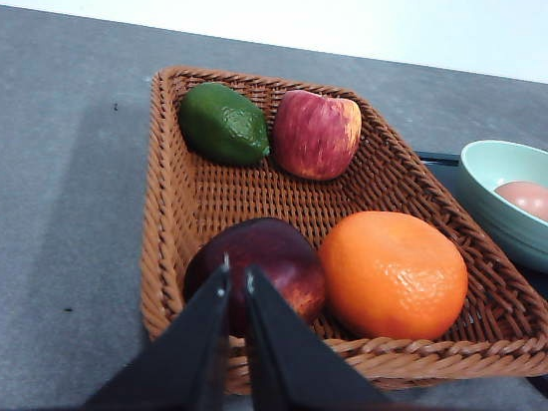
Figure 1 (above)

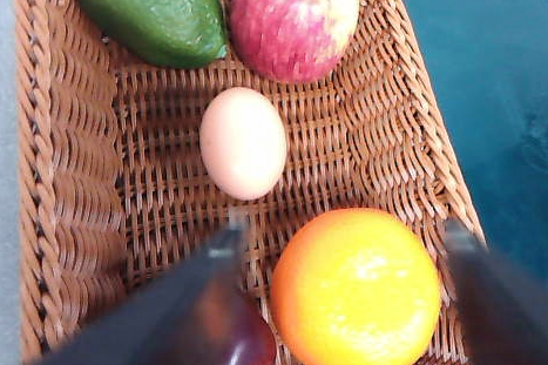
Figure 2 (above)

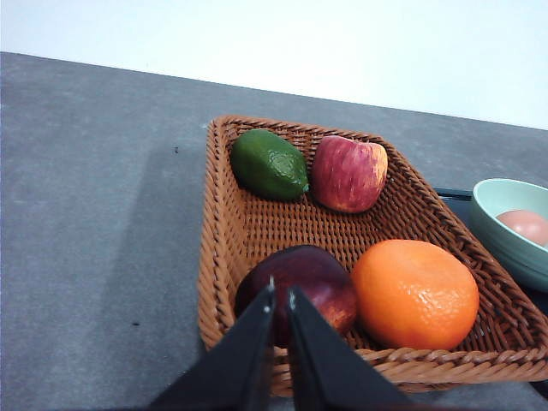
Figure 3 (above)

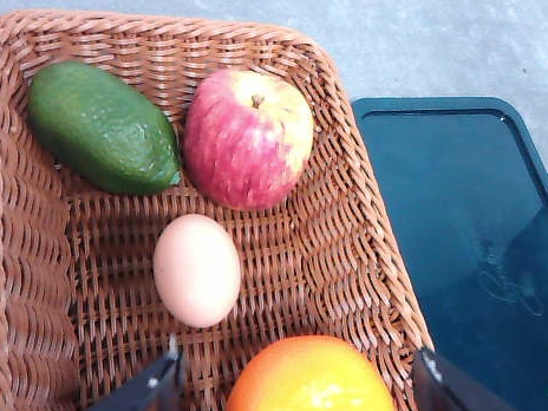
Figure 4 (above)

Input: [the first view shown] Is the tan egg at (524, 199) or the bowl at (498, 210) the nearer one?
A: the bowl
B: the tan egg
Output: A: the bowl
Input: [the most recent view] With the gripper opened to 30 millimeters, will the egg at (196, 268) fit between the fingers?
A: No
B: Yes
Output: A: No
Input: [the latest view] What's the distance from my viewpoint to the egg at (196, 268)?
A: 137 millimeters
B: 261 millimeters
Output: B: 261 millimeters
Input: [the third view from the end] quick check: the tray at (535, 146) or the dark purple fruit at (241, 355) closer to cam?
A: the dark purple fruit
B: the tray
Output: A: the dark purple fruit
